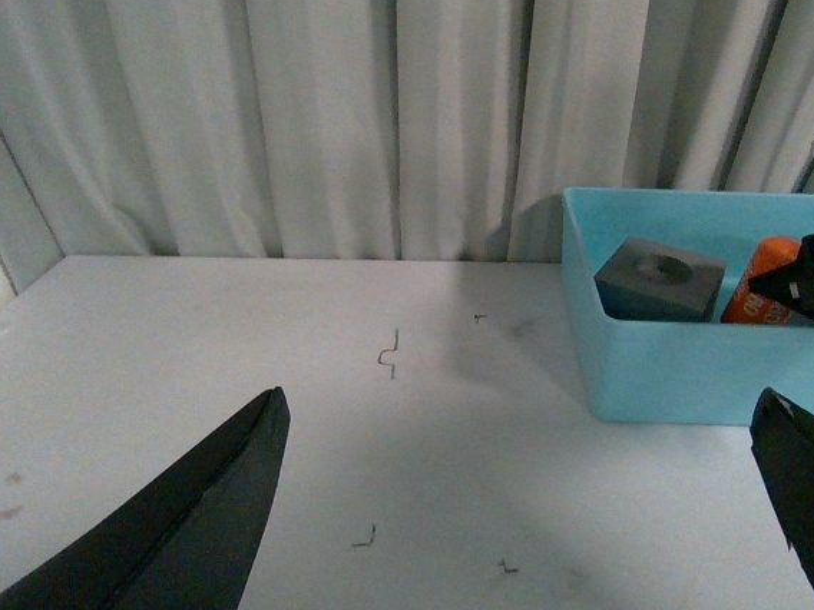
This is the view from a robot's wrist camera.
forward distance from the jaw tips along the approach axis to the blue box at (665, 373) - 24 centimetres
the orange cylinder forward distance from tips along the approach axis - 30 centimetres
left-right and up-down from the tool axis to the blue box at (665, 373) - 14 centimetres right, then 20 centimetres down
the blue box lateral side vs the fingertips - Right
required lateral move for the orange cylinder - Right
